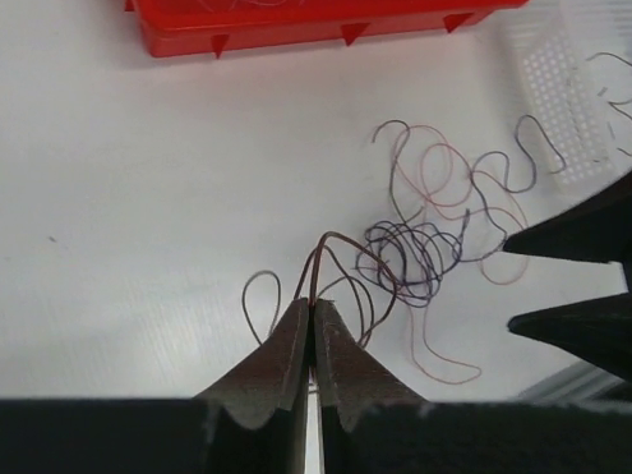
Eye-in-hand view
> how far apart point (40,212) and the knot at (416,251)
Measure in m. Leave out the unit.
0.35
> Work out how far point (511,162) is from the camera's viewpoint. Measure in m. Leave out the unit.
0.61
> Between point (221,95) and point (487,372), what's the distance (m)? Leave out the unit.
0.39
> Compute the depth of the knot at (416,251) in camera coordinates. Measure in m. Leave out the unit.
0.53
